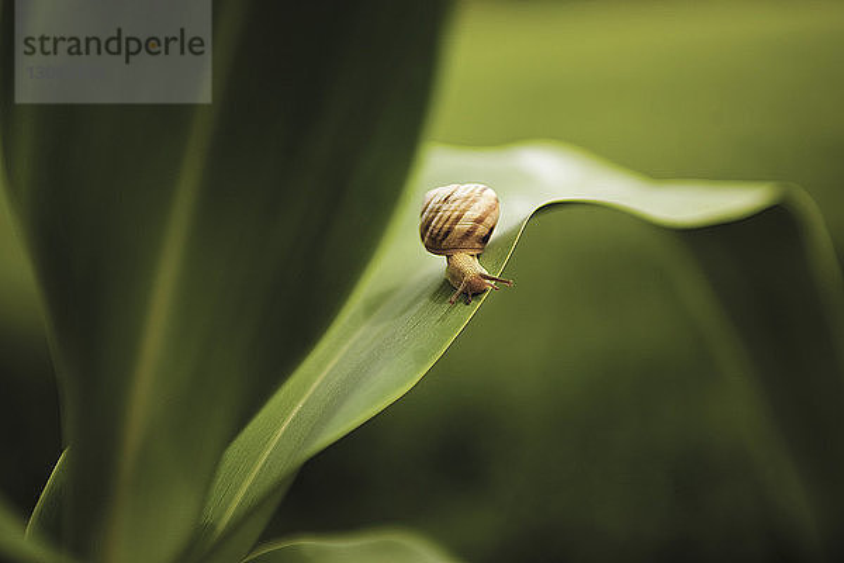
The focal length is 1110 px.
In this picture, how far from the camera is the broad green leaf at pixel x=422, y=311 in inches? Roughly is fine.
Answer:
~9 inches
Measure how far the broad green leaf at pixel x=422, y=311 and the striped shell at pixel x=457, y=218 are from each other. I need it in inches. Roughly is fine.
Answer:
~1 inch
